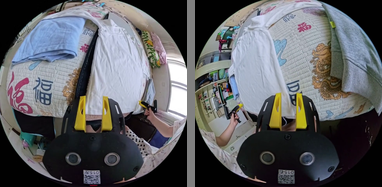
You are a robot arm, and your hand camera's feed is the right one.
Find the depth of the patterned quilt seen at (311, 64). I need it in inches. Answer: Looks like 4.3 inches.
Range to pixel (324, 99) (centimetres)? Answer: It's 12.5 centimetres away.
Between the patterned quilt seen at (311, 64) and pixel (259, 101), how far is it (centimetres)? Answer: Approximately 26.0 centimetres.
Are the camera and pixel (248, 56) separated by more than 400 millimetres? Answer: No
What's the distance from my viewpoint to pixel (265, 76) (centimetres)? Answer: It's 17.1 centimetres away.
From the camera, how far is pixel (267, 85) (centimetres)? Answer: Estimated at 18.2 centimetres.
